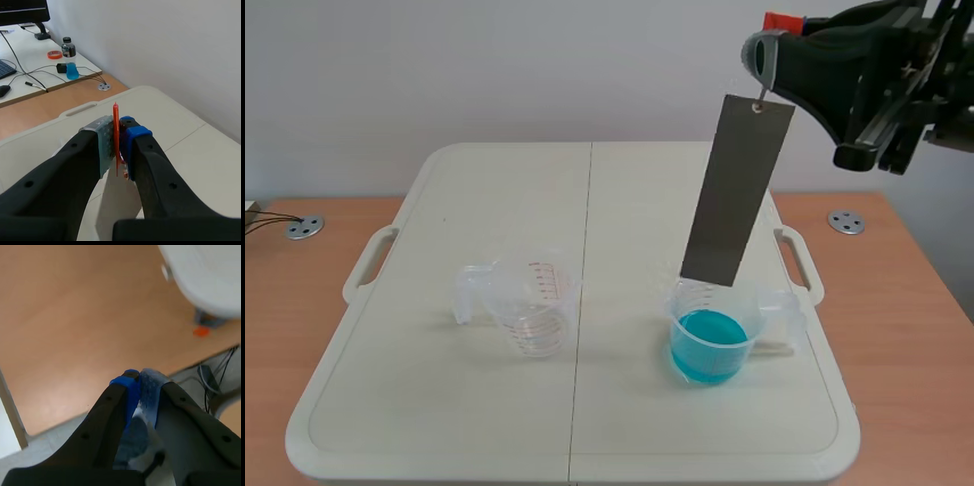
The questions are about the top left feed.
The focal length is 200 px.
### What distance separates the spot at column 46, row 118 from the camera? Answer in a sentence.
From the lens, the spot at column 46, row 118 is about 0.904m away.

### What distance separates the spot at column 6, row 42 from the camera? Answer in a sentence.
From the lens, the spot at column 6, row 42 is about 1.463m away.

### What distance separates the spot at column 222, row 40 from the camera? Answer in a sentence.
From the lens, the spot at column 222, row 40 is about 0.572m away.

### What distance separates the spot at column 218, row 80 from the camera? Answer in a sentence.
From the lens, the spot at column 218, row 80 is about 0.635m away.

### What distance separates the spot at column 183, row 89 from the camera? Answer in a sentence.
From the lens, the spot at column 183, row 89 is about 0.780m away.

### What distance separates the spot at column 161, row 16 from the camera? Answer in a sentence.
From the lens, the spot at column 161, row 16 is about 0.717m away.

